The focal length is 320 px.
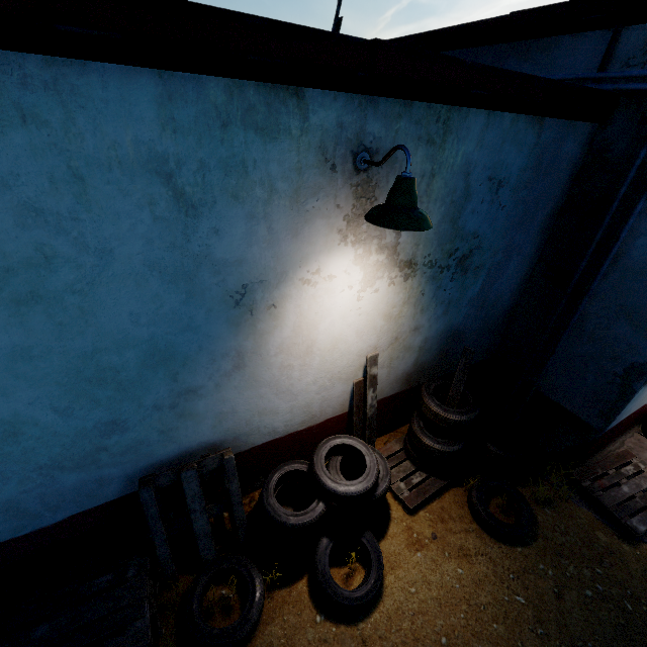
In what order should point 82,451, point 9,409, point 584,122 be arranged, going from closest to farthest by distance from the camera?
point 9,409 → point 82,451 → point 584,122

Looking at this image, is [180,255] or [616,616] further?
[616,616]

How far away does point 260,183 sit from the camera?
212 centimetres

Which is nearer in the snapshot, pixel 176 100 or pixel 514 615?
pixel 176 100

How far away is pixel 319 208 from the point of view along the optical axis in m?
2.42

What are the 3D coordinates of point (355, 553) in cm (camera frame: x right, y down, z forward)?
(34, 243, 342)

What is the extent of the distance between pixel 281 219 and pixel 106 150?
105 centimetres

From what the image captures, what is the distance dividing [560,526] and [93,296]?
5.23 metres

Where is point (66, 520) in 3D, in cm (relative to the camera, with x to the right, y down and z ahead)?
(-220, 168, 277)

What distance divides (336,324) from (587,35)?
4.04 m

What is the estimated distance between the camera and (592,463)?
4418mm

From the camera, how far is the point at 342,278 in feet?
9.38

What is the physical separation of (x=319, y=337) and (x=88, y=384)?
1837 millimetres

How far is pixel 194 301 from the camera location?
91.4 inches

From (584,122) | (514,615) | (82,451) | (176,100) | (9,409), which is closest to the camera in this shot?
(176,100)

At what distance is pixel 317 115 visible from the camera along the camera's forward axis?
2076mm

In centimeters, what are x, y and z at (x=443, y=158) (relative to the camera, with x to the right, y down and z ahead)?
(101, -139, 271)

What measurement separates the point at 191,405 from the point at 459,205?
3.06 metres

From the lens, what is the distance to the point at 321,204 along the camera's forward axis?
241cm

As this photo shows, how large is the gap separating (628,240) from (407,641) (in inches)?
177

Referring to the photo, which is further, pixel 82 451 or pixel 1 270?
pixel 82 451

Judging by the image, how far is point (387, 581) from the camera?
3.22 metres

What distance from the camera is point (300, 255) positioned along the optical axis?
2.54 m
